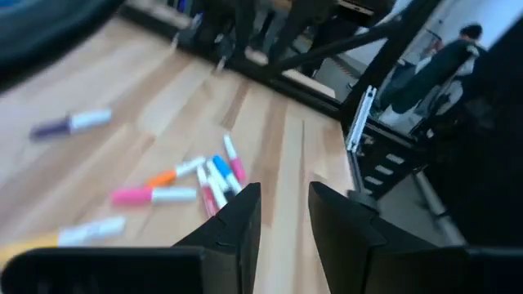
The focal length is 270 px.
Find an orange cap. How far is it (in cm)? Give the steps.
Pixel: (166, 178)
Edge pixels: (149, 186), (176, 173)
Span in pixels = sqrt((176 - 149)^2 + (186 - 173)^2) = 30 px
Real span: about 3.3 cm
Depth = focal length * real span / span in pixels = 270 * 3.3 / 30 = 29.7 cm
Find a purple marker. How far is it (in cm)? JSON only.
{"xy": [80, 122], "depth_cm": 30.9}
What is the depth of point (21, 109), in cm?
30.0
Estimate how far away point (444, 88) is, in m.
2.21
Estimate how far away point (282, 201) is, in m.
0.36
